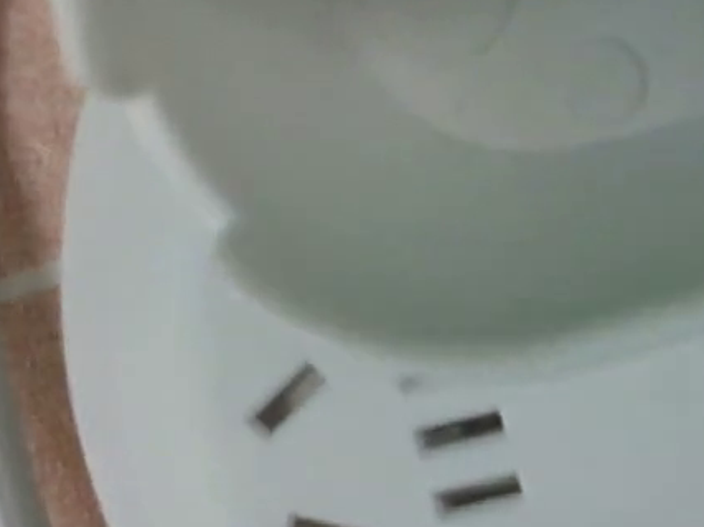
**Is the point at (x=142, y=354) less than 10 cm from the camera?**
no

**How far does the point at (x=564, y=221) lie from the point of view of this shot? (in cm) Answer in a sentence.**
The point at (x=564, y=221) has a depth from the camera of 12.8 cm.

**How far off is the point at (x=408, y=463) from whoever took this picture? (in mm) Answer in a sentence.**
The distance from the camera to the point at (x=408, y=463) is 139 mm.

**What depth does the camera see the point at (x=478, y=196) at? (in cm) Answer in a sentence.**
From where the picture was taken, the point at (x=478, y=196) is about 13.0 cm away.

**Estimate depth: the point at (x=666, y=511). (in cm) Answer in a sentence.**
The camera is separated from the point at (x=666, y=511) by 13.7 cm.

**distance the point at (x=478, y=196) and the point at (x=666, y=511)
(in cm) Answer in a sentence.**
A string stretched from the point at (x=478, y=196) to the point at (x=666, y=511) would measure 3.5 cm.

